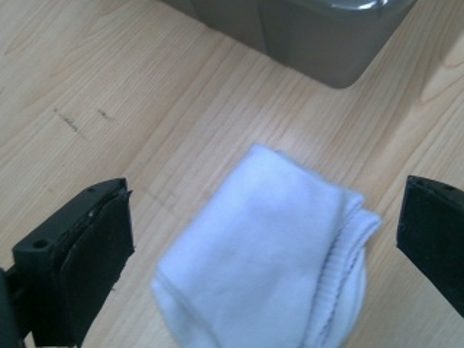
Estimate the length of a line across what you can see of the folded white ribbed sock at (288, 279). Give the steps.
True size ≈ 8.7 cm
Edges: (187, 227), (357, 315)
Size in the image = √((357 − 187)² + (315 − 227)²) = 191 px
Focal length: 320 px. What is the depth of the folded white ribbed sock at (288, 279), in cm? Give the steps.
Depth = focal length × true size ÷ size in the image = 320 × 8.7 ÷ 191 = 14.6 cm
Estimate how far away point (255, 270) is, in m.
0.143
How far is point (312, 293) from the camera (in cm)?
13.6
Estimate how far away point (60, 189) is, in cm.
21.0
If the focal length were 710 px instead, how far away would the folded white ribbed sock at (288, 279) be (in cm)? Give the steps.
Depth = focal length × true size ÷ size in the image = 710 × 8.7 ÷ 191 = 32.3 cm
